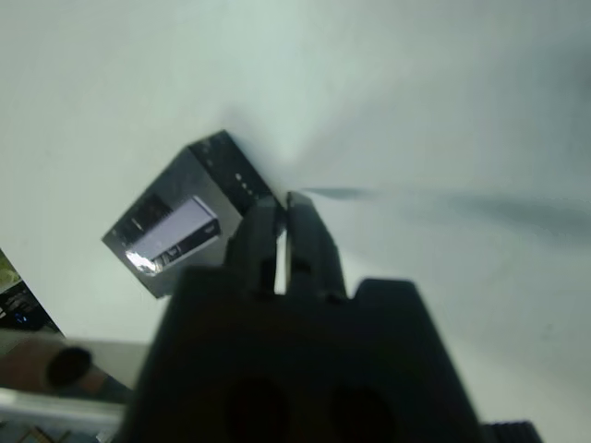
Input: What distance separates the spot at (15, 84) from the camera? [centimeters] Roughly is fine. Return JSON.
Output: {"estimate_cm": 17}
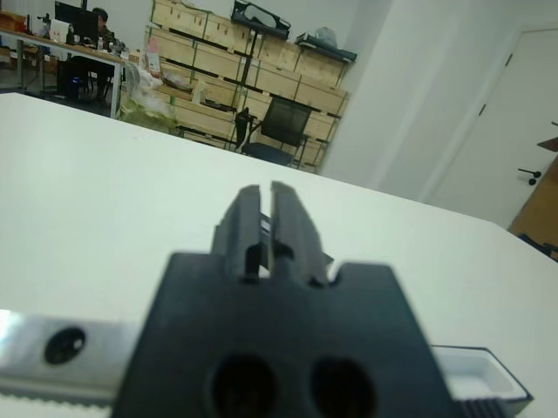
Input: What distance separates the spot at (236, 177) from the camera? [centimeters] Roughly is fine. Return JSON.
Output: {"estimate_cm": 50}
